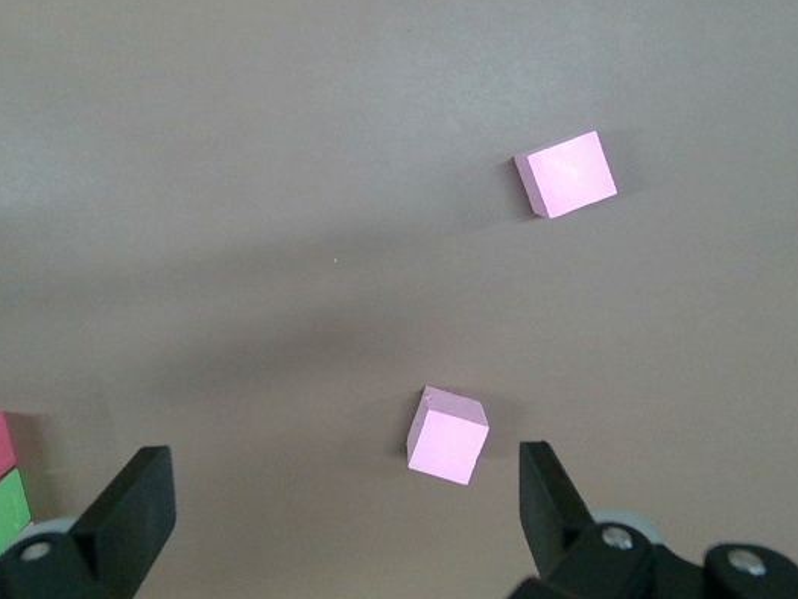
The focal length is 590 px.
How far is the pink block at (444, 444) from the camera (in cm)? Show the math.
Actual span ≈ 7.7 cm
Opposite edges: (434, 475), (460, 397)
Span in pixels = sqrt((460 - 434)^2 + (475 - 397)^2) = 82 px
Depth = focal length * actual span / span in pixels = 590 * 7.7 / 82 = 55.4 cm
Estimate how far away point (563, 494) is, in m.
0.120
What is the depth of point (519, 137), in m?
0.563
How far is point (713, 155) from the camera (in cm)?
56.1
